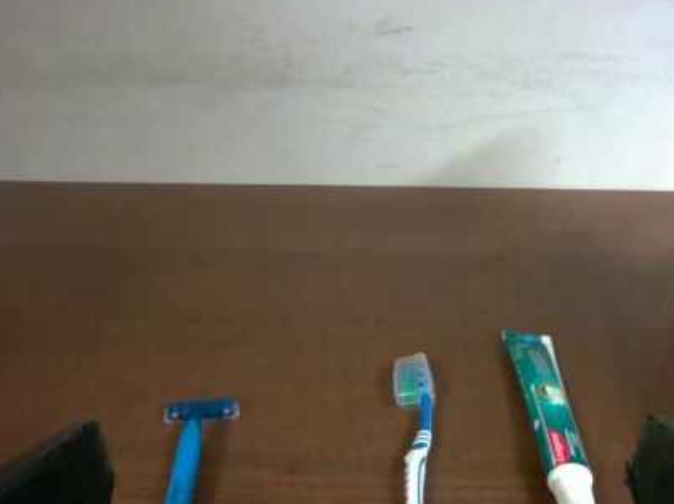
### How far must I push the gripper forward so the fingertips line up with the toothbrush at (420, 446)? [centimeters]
14.8 centimeters from the fingertips.

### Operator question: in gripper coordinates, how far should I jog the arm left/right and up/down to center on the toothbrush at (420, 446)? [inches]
To center the toothbrush at (420, 446) on the tool axis, the gripper moves 0.9 inches to the right and 6.0 inches down.

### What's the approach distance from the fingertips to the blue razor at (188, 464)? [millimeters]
About 136 millimeters, forward only.

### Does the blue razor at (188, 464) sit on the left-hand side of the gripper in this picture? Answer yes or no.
yes

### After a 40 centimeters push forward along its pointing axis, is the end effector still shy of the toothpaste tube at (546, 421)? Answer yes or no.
no

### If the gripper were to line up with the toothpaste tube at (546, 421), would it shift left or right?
The answer is right.

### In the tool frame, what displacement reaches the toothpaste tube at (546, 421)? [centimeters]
It's 9.4 centimeters to the right, 14.1 centimeters down and 15.7 centimeters forward in the gripper's frame.

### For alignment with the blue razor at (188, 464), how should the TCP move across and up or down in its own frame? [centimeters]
The sideways and vertical offset from the gripper's axis to the blue razor at (188, 464) is 9.9 centimeters to the left and 15.3 centimeters down.

